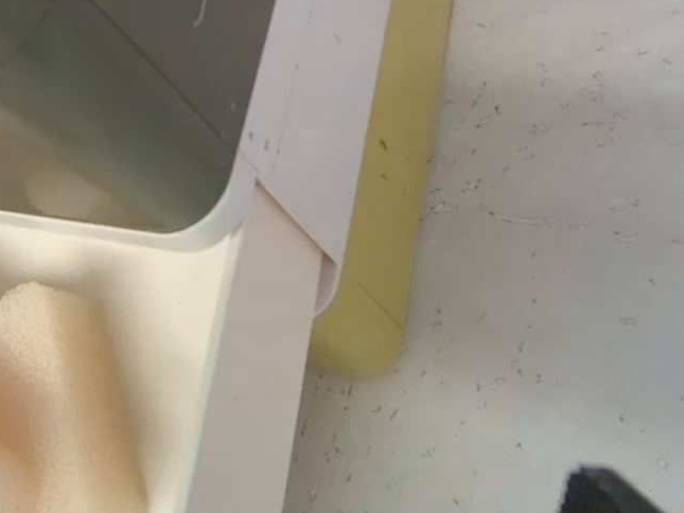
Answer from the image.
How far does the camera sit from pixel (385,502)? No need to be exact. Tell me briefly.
Close to 0.27m.

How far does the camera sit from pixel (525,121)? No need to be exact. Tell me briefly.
Close to 0.29m.

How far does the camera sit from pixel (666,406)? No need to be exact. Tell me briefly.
Close to 0.25m.

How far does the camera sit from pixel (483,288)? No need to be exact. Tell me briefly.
Close to 0.28m.

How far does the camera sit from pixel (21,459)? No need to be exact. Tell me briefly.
Close to 0.19m.

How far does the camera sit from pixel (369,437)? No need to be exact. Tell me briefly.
Close to 0.27m.

